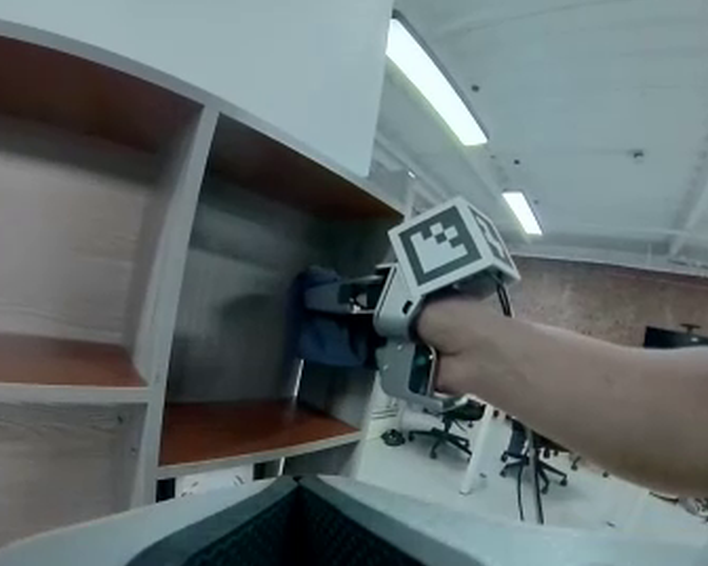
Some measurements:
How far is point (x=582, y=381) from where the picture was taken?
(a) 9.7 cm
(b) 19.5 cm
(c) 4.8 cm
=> b
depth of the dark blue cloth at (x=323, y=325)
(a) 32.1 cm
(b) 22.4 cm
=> a
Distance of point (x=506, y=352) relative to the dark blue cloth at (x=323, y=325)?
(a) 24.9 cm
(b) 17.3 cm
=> b
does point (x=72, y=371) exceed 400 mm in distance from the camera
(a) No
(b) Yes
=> a
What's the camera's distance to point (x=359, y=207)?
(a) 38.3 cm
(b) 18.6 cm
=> a
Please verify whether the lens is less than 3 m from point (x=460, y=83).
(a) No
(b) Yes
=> b
